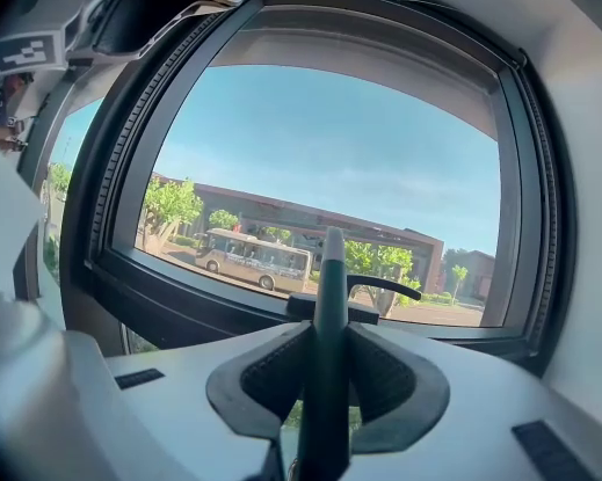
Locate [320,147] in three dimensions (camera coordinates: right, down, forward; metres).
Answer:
(0.049, -0.253, 0.441)

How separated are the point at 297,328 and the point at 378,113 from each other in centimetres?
57.5

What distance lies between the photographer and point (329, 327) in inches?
4.04

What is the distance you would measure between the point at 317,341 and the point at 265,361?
4.3cm

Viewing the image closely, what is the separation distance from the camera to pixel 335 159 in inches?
17.15

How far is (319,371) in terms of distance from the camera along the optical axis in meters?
0.09

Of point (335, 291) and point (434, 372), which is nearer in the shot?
point (434, 372)

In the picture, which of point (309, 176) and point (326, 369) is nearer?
point (326, 369)

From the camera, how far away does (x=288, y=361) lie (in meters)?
0.08

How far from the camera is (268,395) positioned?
0.219 ft

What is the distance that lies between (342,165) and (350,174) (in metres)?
0.03

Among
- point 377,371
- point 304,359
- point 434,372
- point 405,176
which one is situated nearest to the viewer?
point 434,372

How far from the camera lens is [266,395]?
0.214 ft

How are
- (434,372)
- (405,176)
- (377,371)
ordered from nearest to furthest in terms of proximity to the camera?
(434,372), (377,371), (405,176)

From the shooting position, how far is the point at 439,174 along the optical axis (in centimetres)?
38.6

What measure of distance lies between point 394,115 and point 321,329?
1.912 ft

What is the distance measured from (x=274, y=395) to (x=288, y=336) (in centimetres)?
3.1

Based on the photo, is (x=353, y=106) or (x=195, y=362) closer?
(x=195, y=362)

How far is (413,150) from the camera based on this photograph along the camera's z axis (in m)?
0.40

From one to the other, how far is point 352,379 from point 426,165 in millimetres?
534

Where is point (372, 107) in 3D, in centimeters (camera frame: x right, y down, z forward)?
(20.0, -39.8, 41.3)

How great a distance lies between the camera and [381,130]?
41.3 cm

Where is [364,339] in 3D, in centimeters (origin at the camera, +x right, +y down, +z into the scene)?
(3.3, 5.3, 8.3)
